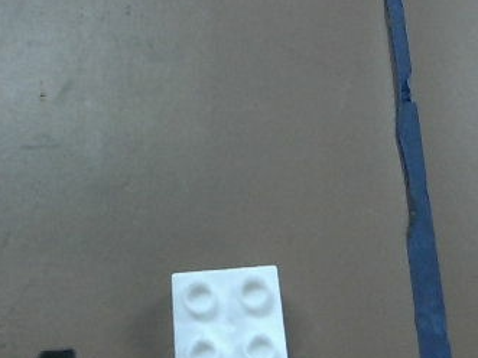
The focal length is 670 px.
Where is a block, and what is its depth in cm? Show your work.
Location: (230, 335)
Endpoints: (175, 332), (283, 324)
Size in the image = sqrt((283 - 175)^2 + (332 - 324)^2) = 108 px
Actual size ≈ 3.1 cm
Distance from the camera = focal length * actual size / size in the image = 670 * 3.1 / 108 = 19.2 cm
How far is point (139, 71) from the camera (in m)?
0.250
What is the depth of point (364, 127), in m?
0.245
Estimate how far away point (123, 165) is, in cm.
23.4
